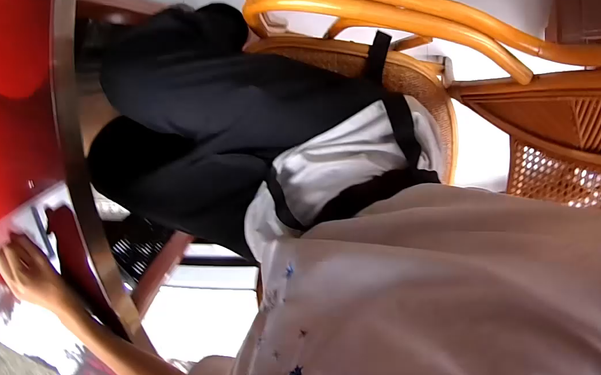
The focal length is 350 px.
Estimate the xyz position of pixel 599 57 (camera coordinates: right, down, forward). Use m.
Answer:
(0.365, -0.152, 0.299)

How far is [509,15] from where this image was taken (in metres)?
0.87

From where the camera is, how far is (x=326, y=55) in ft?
1.96

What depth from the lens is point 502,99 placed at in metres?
0.48

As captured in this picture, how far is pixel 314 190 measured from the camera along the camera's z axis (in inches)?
18.97

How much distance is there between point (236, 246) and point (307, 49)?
0.37 metres

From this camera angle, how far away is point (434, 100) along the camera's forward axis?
617 mm

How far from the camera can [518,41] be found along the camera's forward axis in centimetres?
35.1

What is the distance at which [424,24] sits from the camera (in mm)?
370

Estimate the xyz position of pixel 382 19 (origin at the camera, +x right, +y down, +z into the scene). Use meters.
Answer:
(0.091, -0.198, 0.375)

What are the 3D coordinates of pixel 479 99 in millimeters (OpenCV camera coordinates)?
(305, -148, 537)

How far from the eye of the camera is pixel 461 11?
35.4 centimetres

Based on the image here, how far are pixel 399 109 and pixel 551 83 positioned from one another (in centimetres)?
21.4

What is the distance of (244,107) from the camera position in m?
0.47
